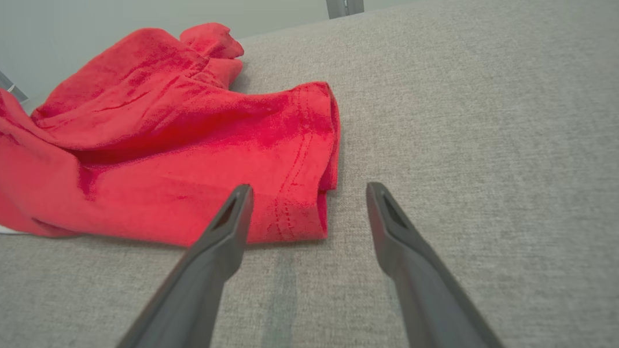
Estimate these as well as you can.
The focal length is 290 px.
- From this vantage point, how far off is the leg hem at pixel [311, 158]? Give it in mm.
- 138 mm.
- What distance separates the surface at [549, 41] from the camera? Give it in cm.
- 18.8 cm.
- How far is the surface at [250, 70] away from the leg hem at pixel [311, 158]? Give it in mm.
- 158 mm.
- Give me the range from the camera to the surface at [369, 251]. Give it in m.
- 0.124 m.
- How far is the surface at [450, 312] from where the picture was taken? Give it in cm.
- 6.4 cm.
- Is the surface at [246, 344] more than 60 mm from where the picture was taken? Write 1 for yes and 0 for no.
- 1
